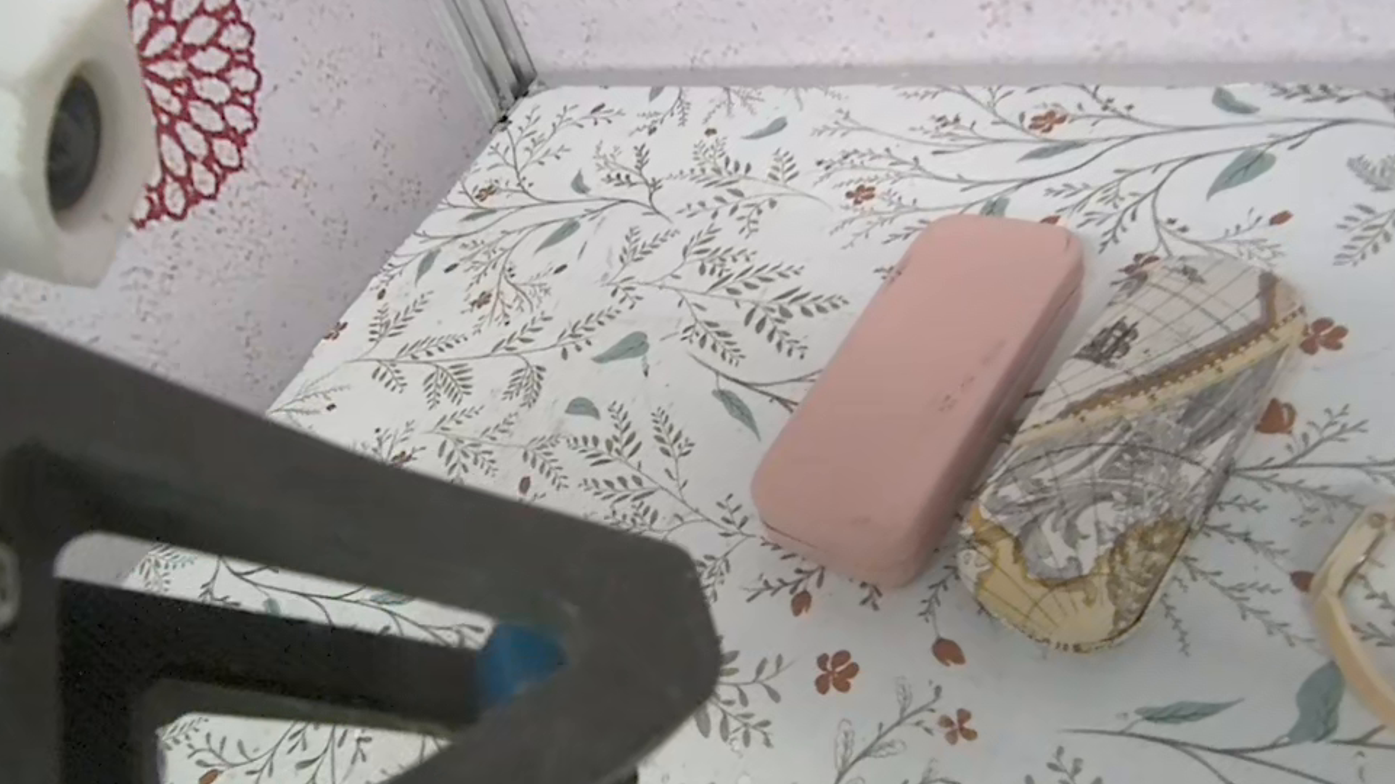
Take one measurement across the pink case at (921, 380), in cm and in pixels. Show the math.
Actual span ≈ 16.2 cm
Edge pixels: (818, 560), (1014, 220)
Span in the image = √((1014 − 818)² + (560 − 220)²) = 392 px
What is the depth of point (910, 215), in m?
0.482
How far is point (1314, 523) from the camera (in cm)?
32.1
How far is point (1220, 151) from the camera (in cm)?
43.0
